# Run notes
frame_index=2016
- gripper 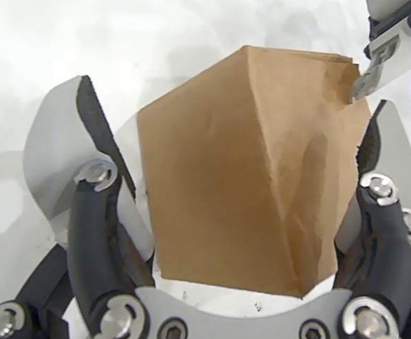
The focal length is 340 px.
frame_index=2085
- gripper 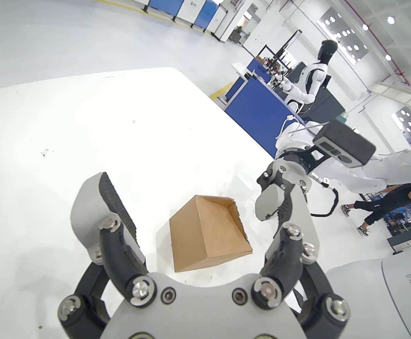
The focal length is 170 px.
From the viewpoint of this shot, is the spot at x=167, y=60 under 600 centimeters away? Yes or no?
yes
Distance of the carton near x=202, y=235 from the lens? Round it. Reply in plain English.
Its depth is about 19 centimeters.
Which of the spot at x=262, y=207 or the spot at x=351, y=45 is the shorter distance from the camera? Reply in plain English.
That would be the spot at x=262, y=207.
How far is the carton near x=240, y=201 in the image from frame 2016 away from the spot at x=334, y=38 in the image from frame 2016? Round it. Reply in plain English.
They're about 25 centimeters apart.
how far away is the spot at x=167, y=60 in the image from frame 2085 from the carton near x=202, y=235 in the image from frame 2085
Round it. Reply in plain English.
roughly 305 centimeters
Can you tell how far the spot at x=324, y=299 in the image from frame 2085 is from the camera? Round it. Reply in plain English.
Maybe 6 centimeters.
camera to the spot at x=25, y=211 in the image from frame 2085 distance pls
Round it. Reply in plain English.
About 17 centimeters from the camera.
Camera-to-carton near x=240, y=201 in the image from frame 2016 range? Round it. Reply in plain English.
It's about 11 centimeters away.
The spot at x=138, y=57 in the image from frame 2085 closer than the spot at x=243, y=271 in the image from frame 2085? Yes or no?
no
